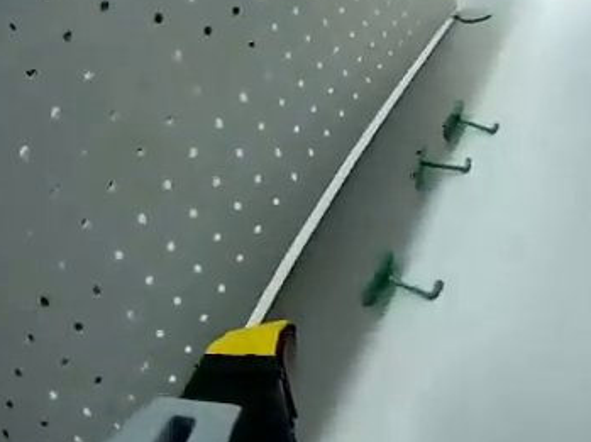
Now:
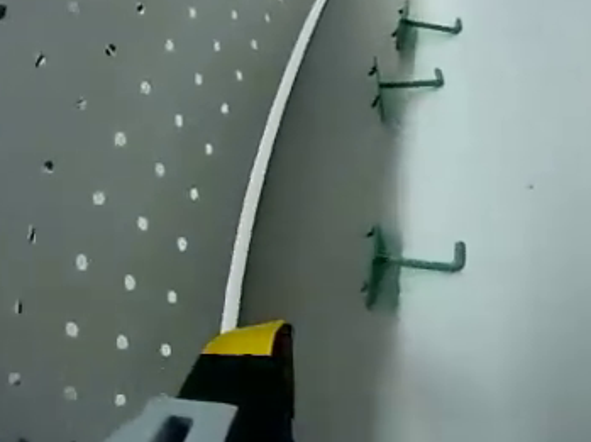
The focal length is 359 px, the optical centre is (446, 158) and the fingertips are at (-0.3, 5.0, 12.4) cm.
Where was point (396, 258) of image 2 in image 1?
[395, 280]
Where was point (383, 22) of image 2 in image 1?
[439, 117]
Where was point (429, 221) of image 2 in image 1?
[426, 261]
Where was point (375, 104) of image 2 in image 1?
[414, 175]
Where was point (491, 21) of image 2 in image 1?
[530, 123]
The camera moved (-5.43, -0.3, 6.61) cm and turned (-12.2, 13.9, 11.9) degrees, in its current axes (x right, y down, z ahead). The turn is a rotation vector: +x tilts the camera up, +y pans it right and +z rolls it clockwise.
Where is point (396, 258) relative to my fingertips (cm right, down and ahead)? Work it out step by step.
In image 1: (395, 280)
Lens distortion: small
Corrected for the turn = (395, 280) rotated by (12.2, -13.9, -11.9) degrees = (326, 221)
Shift in x = 326 - 396 = -70 px
Pixels from centre = 326 - 446 = -120 px
Depth = (focal length × move right - pixels from centre × move ahead) / shift = (359 × (-5.43) - (-120) × 6.61) / (-70) = (-1949.37 - (-793.2)) / (-70) = -1156.17 / (-70) = 16.5 cm
Right of the camera ≈ -2.4 cm
Down from the camera ≈ 4.8 cm
Offset = (right, down, depth) - fingertips = (-2.4, 4.8, 16.5) - (-0.3, 5.0, 12.4) = (-2.1, -0.2, 4.1) cm
Is that point where the fingertips would close? no
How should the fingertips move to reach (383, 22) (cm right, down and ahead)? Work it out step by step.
In image 1: (439, 117)
Lens distortion: too large to triangulate
Depth by eye ≈ 26.1 cm
Right of the camera ≈ -4.8 cm
Down from the camera ≈ -10.4 cm
Offset = (right, down, depth) - fingertips = (-4.8, -10.4, 26.1) - (-0.3, 5.0, 12.4) = (-4.5, -15.4, 13.7) cm
Is that point where the fingertips would close? no
